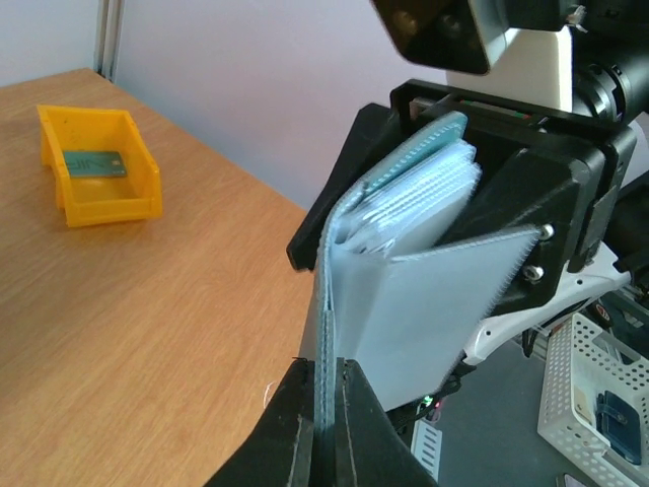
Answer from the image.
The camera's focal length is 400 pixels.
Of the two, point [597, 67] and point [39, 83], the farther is point [39, 83].
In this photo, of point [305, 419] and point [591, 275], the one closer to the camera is point [305, 419].
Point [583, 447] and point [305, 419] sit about 28.6 inches from each other.
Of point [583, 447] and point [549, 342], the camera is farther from point [549, 342].
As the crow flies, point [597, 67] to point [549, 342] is 30.2 inches.
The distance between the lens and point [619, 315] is 43.9 inches.
